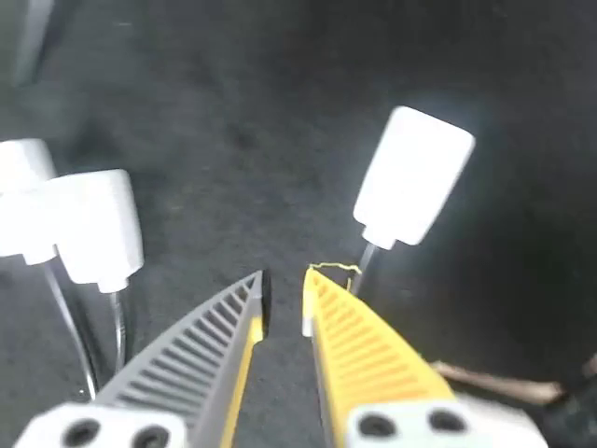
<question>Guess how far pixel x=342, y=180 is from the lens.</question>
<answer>Pixel x=342, y=180 lies at roughly 191 millimeters from the camera.</answer>
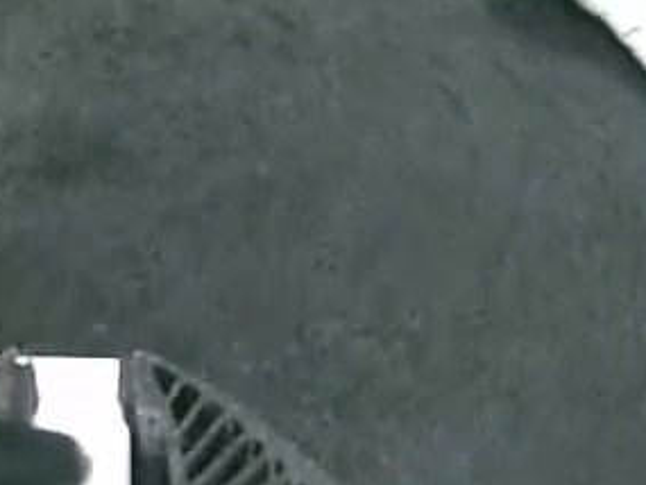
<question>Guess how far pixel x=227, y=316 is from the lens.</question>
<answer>Pixel x=227, y=316 lies at roughly 158 millimeters from the camera.</answer>
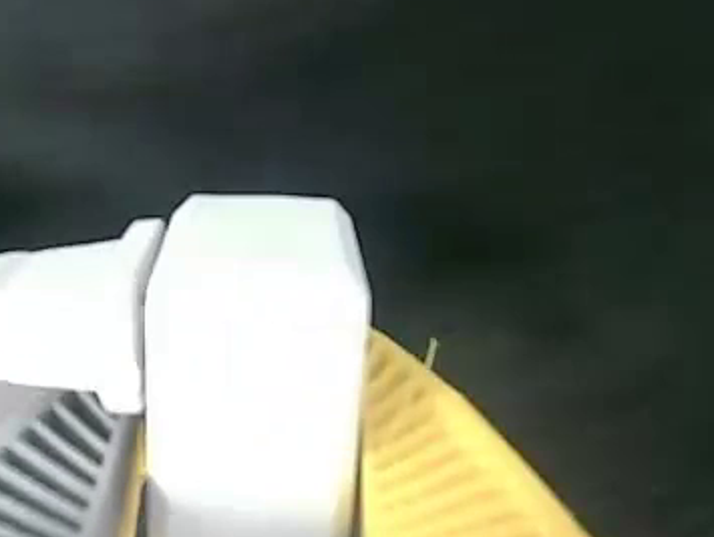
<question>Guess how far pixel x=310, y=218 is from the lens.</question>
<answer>Pixel x=310, y=218 lies at roughly 110 millimeters from the camera.</answer>
